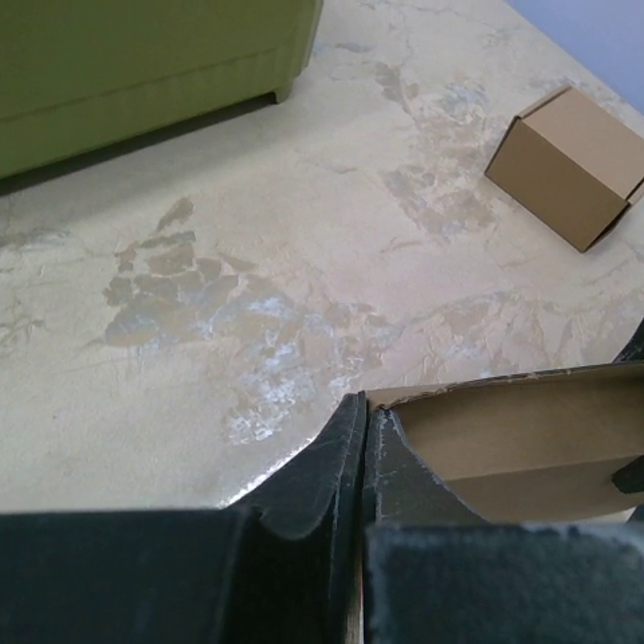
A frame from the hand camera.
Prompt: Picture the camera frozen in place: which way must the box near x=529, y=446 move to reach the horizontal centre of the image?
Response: left

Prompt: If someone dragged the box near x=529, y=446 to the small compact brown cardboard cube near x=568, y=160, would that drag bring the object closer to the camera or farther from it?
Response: farther

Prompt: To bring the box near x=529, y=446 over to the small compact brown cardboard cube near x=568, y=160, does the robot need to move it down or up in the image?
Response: up

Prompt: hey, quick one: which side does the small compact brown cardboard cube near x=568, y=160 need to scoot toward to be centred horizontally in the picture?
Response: left

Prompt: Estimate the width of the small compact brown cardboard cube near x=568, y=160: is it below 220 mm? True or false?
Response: true

